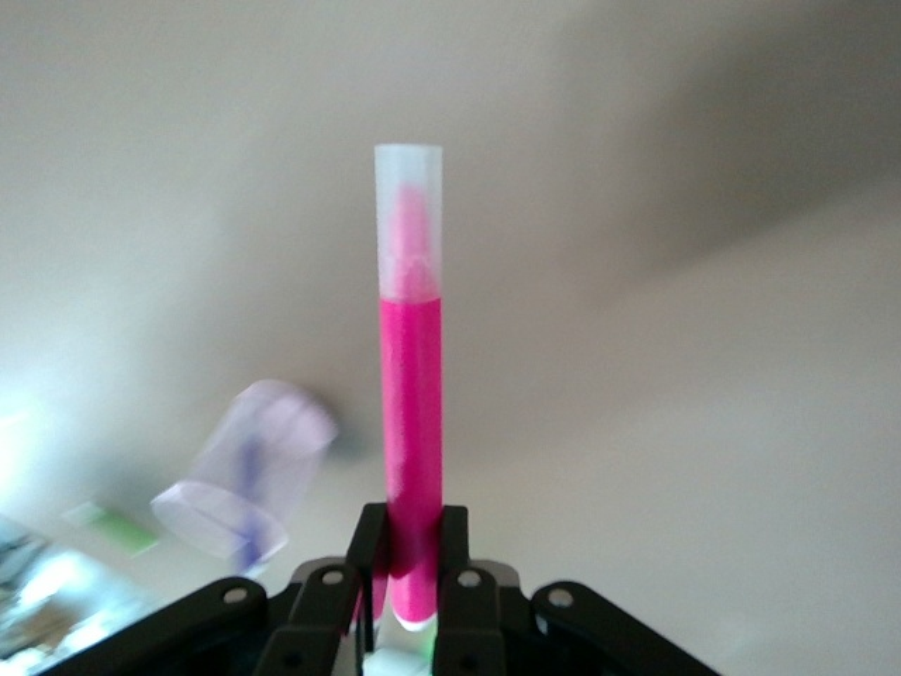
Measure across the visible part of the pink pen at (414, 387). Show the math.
Real span ≈ 1.4 cm
Edges: (383, 387), (441, 387)
Span in the image = 441 - 383 = 58 px
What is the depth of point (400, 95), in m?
0.223
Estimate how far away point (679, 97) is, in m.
0.193
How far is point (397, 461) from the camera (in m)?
0.136
